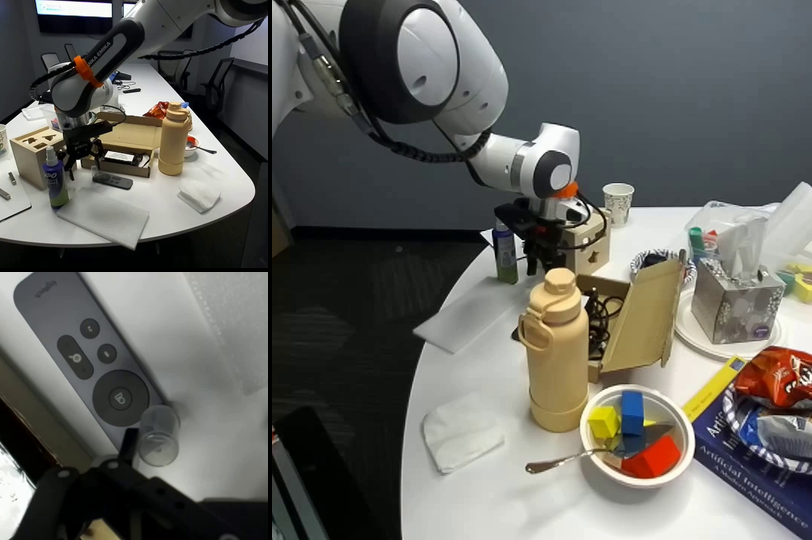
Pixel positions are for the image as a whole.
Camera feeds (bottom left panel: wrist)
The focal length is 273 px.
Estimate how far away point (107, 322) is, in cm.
17.8
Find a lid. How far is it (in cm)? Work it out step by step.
Location: (157, 439)
Edges: (138, 435), (177, 436)
Size in pixels = √((177 − 138)² + (436 − 435)²) = 39 px
Real size ≈ 2.1 cm
Distance from the camera = focal length × real size ÷ size in pixels = 273 × 2.1 ÷ 39 = 14.7 cm
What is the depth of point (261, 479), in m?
0.197
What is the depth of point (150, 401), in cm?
18.5
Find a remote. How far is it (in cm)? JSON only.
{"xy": [79, 354], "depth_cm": 18.1}
